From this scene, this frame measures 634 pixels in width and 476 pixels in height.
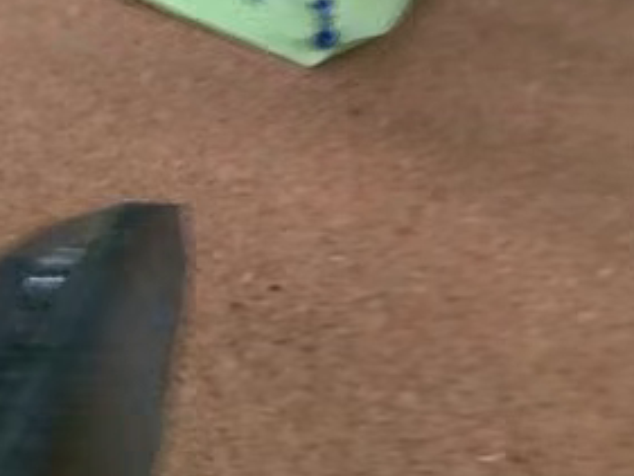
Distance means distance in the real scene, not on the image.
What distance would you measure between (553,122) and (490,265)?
0.053 meters

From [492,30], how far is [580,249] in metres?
0.081

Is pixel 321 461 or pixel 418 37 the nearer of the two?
pixel 321 461

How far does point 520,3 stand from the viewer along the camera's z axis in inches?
10.29

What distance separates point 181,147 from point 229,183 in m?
0.016

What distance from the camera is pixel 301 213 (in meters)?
0.203

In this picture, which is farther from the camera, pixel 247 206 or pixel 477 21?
pixel 477 21

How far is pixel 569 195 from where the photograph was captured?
21.2 cm

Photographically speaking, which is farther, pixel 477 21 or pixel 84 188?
pixel 477 21

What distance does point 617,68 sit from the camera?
0.244 meters

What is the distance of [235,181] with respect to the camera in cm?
20.8

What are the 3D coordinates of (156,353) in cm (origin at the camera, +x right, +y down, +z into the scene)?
(-1.6, 1.1, 9.1)

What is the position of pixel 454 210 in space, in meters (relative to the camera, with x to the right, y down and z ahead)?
(0.032, -0.006, 0.206)

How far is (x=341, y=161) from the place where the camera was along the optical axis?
0.214m

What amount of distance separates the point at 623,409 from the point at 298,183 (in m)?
0.086

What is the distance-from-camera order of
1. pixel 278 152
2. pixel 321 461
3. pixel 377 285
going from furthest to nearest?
pixel 278 152
pixel 377 285
pixel 321 461

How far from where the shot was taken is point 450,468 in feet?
0.541

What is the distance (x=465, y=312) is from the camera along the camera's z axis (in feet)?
0.616

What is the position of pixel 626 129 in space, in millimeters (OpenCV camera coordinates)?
(81, -28, 228)

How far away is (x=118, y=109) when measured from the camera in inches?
8.69

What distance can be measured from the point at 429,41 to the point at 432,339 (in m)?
0.100

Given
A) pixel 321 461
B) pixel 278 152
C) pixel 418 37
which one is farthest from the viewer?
pixel 418 37

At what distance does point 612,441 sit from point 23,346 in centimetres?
13.2
